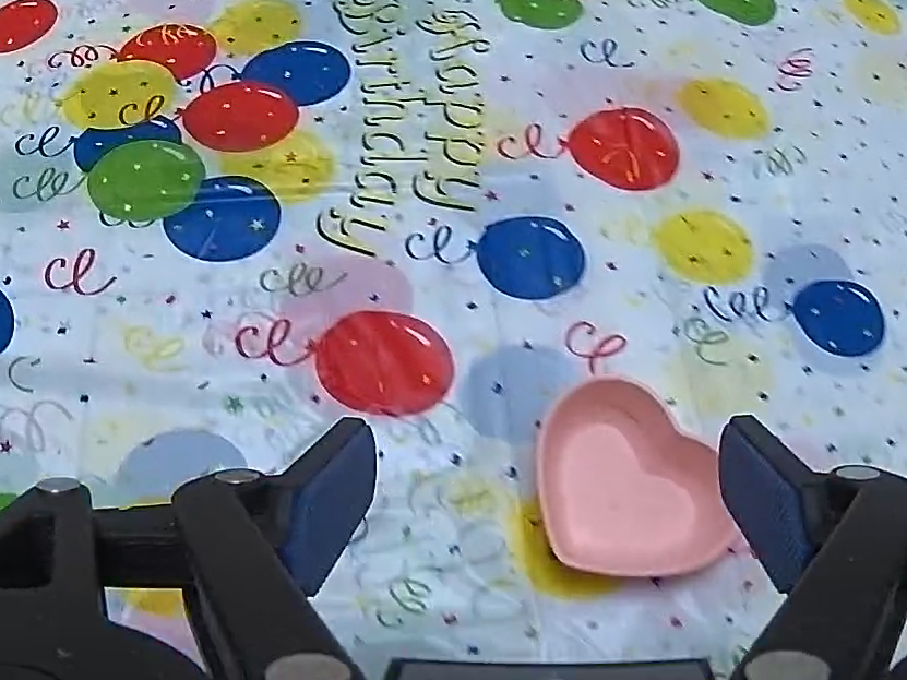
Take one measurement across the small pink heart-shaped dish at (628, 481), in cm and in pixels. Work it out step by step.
True size: about 7.2 cm
Edges: (605, 376), (650, 579)
Apparent size = sqrt((650 - 605)^2 + (579 - 376)^2) = 208 px
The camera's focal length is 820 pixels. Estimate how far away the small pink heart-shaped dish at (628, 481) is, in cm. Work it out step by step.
Distance = focal length * true size / apparent size = 820 * 7.2 / 208 = 28.4 cm
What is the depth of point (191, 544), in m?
0.08
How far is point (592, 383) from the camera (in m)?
0.28
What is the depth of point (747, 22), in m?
0.43
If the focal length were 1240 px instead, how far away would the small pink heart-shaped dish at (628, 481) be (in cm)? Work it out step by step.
Distance = focal length * true size / apparent size = 1240 * 7.2 / 208 = 42.9 cm
